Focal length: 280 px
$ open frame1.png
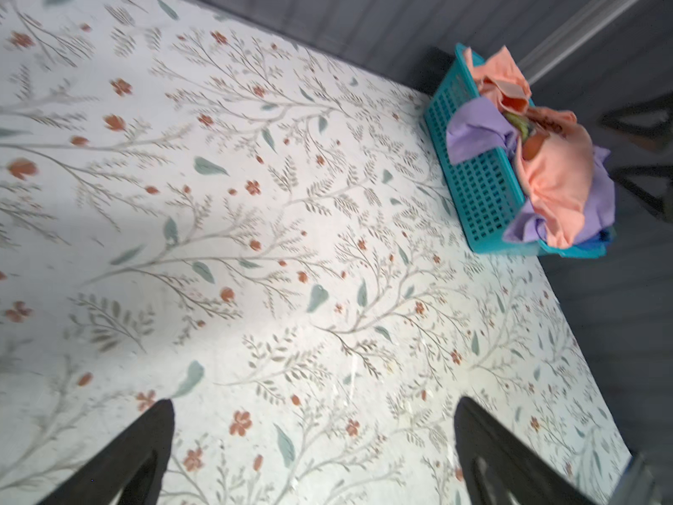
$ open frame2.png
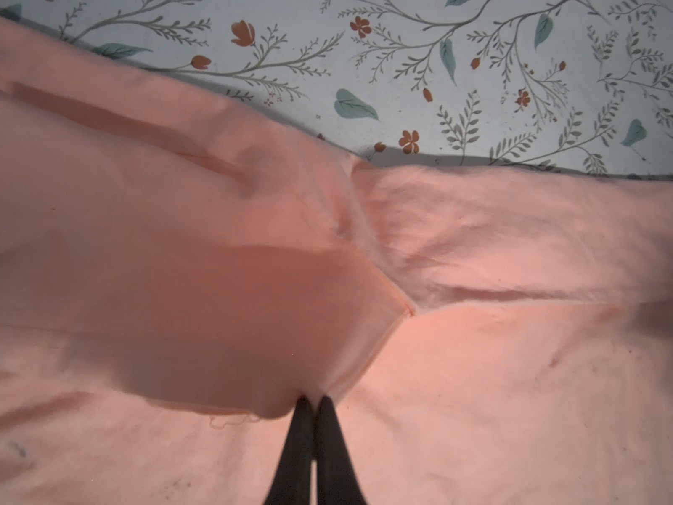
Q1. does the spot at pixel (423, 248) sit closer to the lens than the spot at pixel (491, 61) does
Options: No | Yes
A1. Yes

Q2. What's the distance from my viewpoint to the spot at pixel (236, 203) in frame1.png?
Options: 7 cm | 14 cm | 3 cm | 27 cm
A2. 27 cm

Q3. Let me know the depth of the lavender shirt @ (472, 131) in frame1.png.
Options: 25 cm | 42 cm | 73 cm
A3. 42 cm

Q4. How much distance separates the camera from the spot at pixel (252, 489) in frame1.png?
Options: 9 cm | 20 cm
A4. 20 cm

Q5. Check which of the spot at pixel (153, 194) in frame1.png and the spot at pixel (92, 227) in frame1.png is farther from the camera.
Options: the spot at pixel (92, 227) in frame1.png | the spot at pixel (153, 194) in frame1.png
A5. the spot at pixel (153, 194) in frame1.png

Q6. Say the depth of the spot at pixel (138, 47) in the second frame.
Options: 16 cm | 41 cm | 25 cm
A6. 16 cm

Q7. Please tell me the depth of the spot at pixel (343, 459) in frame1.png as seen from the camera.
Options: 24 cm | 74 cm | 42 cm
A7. 24 cm

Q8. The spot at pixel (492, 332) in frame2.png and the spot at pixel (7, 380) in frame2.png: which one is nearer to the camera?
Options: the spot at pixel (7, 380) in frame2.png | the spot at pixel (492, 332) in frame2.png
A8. the spot at pixel (7, 380) in frame2.png

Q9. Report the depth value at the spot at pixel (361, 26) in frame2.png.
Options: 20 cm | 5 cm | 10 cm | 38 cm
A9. 20 cm

